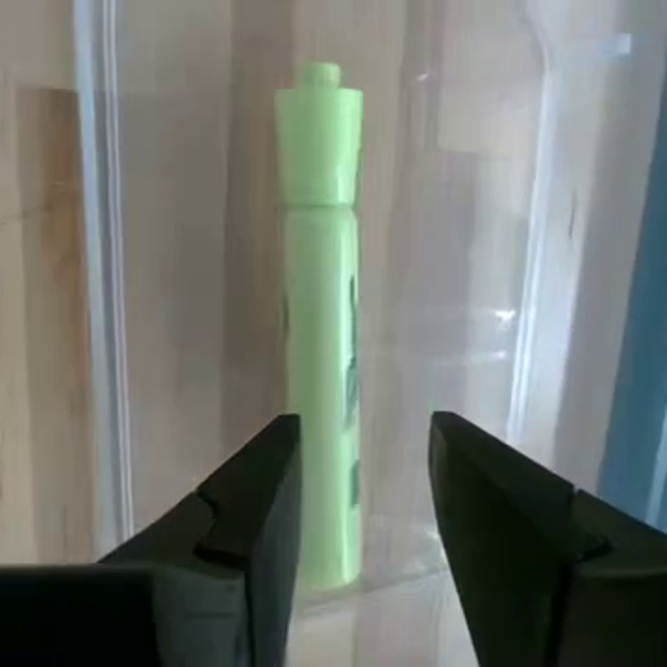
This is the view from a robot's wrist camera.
wrist-cam TCP alignment to the green marker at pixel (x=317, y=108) (centimetres; use signs: + is right and down) ... [-1.1, -5.6]
tool tip to the green marker along axis (centimetres) ... 4.1
